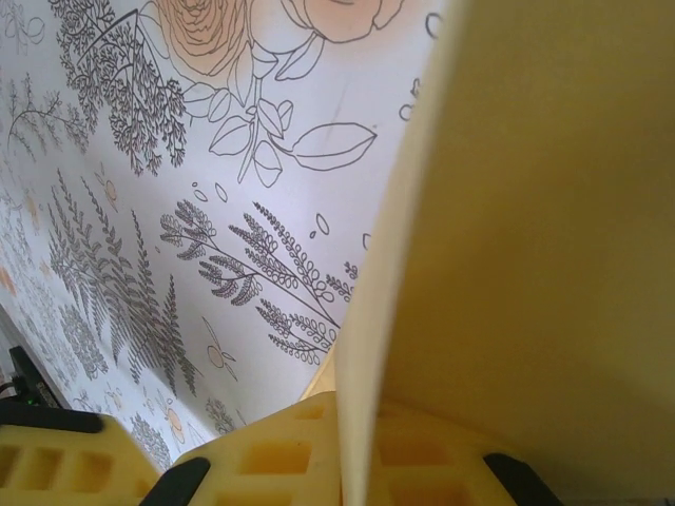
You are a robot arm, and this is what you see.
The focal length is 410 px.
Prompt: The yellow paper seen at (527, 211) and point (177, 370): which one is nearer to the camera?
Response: yellow paper seen at (527, 211)

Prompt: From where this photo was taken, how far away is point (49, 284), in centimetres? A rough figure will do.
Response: 26

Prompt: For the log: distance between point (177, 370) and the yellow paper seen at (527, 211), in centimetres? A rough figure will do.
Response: 15

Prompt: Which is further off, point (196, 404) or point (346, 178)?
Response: point (196, 404)

